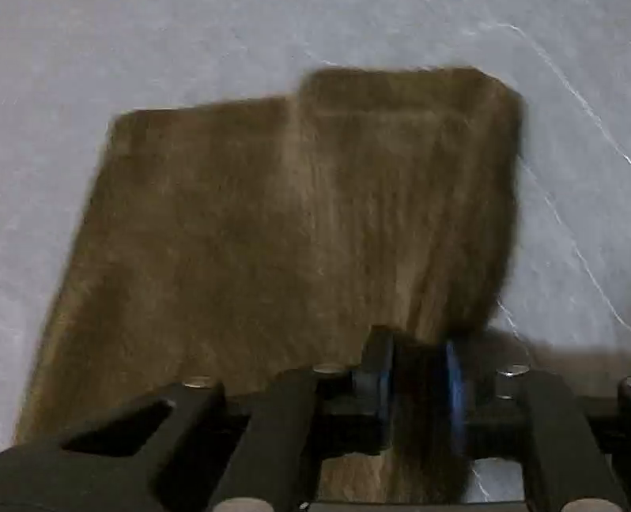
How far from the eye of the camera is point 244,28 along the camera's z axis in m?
0.292

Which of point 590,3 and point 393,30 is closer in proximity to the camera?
point 590,3

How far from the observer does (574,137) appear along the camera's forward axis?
6.84 inches

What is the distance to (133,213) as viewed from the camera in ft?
0.767

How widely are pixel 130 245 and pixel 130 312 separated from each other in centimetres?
2.8

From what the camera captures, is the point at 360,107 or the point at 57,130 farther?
the point at 57,130

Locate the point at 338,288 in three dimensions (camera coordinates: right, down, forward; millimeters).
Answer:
(7, 10, 173)

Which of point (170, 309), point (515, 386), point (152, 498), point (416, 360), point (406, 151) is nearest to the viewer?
point (152, 498)

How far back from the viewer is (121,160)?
24.9 centimetres

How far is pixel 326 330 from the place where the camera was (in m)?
0.171

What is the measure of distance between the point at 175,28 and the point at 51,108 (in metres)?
0.121

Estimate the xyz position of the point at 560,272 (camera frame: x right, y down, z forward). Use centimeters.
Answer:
(7.1, 0.6, 16.2)

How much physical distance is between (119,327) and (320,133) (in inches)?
4.11

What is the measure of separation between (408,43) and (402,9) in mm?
22

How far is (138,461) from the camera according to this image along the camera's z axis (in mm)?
71

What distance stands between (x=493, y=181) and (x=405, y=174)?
0.027 meters

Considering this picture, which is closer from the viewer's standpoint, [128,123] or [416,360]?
[416,360]

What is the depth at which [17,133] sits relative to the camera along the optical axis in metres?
0.403

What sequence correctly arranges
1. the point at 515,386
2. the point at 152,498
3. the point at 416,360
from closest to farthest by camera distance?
the point at 152,498 → the point at 515,386 → the point at 416,360

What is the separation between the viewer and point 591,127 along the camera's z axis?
17.2 centimetres

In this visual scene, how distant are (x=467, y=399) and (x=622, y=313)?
0.080m

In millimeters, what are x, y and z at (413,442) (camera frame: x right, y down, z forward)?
(23, 46, 138)

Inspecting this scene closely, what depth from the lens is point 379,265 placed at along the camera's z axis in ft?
0.546
